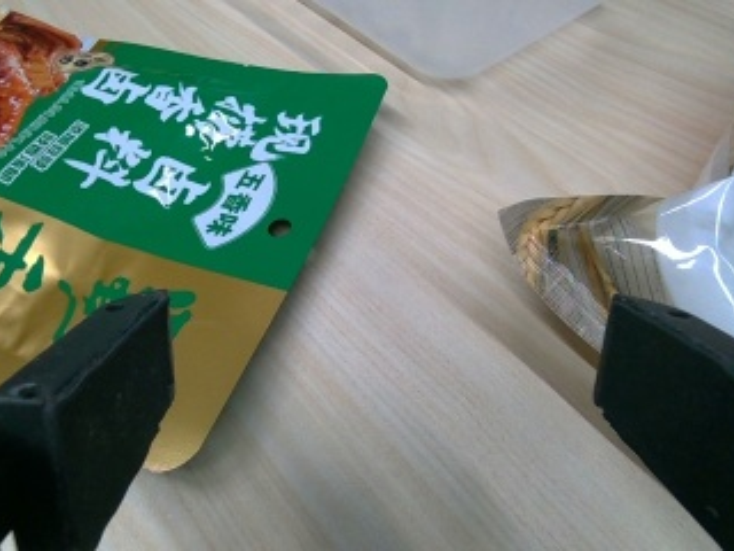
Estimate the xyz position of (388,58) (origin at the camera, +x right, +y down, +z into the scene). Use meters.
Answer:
(0.010, -0.102, 0.236)

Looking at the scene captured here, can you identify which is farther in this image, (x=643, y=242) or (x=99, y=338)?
(x=643, y=242)

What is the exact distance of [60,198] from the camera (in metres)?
0.17

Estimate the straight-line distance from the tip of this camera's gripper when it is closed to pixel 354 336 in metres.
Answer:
0.04

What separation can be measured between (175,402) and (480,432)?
0.272 feet

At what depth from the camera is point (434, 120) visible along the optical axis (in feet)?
0.70

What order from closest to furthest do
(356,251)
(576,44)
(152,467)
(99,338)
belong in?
(99,338) → (152,467) → (356,251) → (576,44)

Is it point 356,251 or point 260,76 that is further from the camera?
point 260,76

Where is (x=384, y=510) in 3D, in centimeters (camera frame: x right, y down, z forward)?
(0.4, 6.0, 12.7)

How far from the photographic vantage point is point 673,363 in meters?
0.08

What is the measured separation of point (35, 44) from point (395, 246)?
0.635ft

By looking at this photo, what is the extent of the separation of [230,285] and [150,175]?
60 millimetres

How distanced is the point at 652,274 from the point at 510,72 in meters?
0.14

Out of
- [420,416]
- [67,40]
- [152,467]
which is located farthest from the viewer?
[67,40]

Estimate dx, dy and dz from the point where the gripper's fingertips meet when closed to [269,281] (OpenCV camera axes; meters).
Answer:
(-0.031, -0.005, 0.038)

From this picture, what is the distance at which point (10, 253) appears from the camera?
0.506ft

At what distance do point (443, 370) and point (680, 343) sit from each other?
7.9cm

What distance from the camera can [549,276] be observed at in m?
0.14

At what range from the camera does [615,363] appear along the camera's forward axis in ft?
0.29

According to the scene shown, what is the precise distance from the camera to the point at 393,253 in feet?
0.57

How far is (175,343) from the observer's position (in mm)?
139

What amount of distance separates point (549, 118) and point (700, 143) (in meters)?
0.06

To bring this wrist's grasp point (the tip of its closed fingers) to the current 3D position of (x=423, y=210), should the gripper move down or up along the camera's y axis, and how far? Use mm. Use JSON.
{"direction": "up", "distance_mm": 30}

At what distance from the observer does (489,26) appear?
0.25 metres

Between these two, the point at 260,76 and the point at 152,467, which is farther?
the point at 260,76

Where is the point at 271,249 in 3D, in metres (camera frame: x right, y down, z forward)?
(-0.031, -0.008, 0.158)

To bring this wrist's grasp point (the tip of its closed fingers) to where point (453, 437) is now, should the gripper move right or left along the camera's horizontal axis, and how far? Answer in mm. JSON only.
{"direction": "right", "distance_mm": 22}
